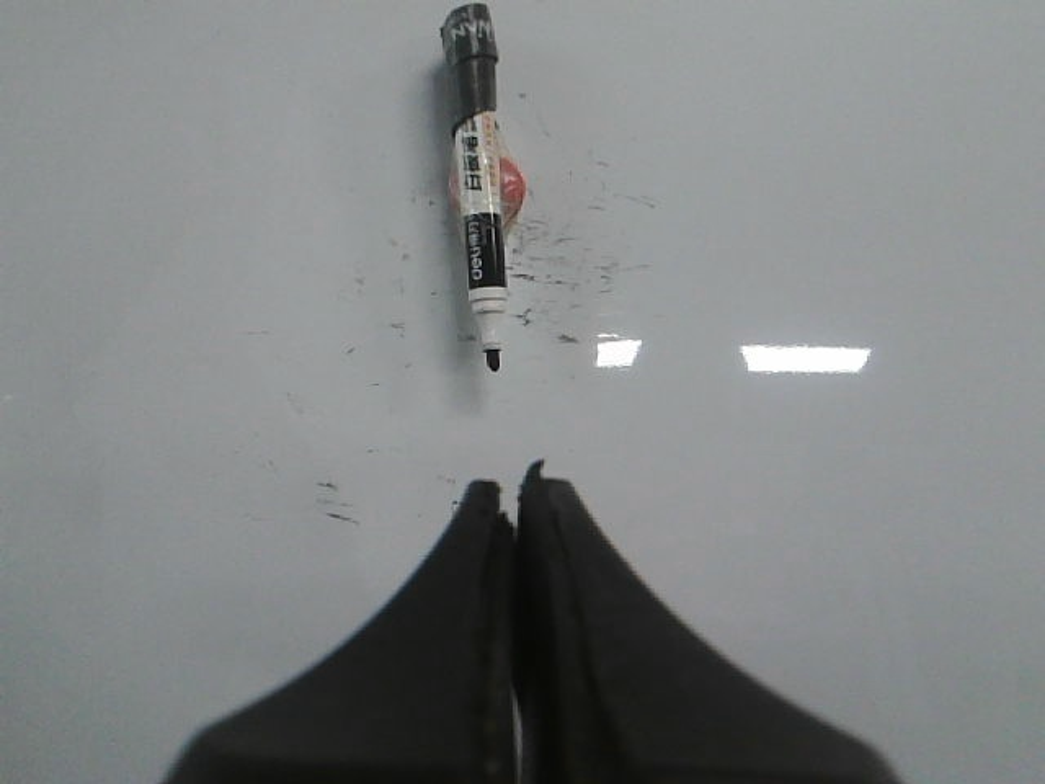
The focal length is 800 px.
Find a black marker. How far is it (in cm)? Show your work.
Location: (469, 48)
Opposite edges: (458, 189), (501, 185)
Apparent size = √((501 - 458)² + (189 - 185)²) = 43 px
Actual size ≈ 1.6 cm
Depth = focal length × actual size / apparent size = 800 × 1.6 / 43 = 29.8 cm
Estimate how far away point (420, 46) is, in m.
0.327
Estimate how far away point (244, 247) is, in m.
0.322
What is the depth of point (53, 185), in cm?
32.3
